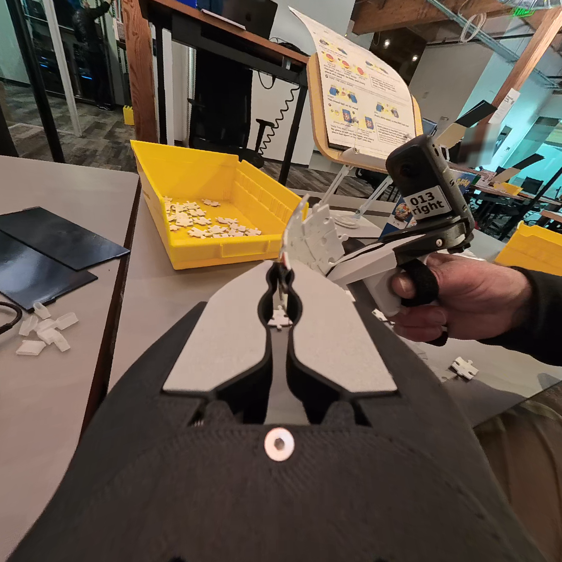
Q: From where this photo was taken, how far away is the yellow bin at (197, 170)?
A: 20.1 inches
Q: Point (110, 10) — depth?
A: 162.7 inches
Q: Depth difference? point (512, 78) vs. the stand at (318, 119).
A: 116.1 inches
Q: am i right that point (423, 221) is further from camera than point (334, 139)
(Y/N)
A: N
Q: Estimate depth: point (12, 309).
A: 9.4 inches
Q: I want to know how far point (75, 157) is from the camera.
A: 96.8 inches
